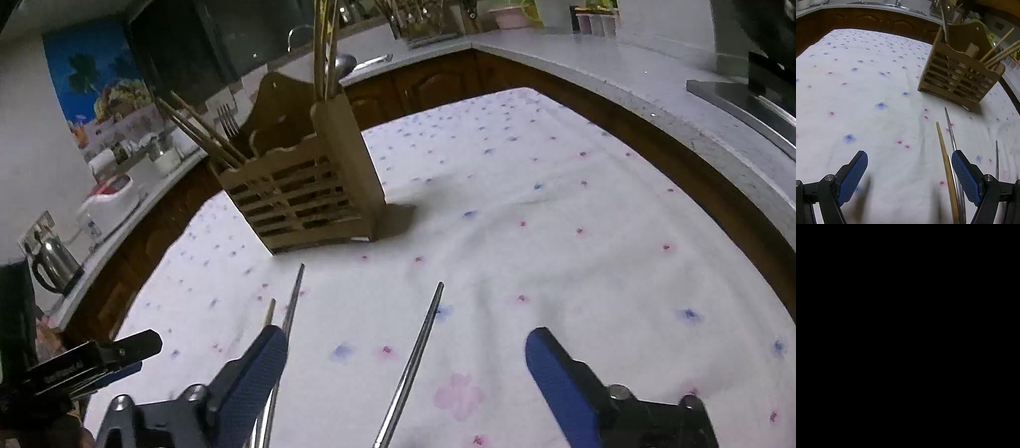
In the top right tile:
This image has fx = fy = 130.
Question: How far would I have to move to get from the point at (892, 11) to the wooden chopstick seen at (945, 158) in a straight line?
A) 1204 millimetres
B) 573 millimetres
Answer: A

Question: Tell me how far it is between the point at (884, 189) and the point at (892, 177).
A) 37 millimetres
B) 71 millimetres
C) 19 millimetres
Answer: C

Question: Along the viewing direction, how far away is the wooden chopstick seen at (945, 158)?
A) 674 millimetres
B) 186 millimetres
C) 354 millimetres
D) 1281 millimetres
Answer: B

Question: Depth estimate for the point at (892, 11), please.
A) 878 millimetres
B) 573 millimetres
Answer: A

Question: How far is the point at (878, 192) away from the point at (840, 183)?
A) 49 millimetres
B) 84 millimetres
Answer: B

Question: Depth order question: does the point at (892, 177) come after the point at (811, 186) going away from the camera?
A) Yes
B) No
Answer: A

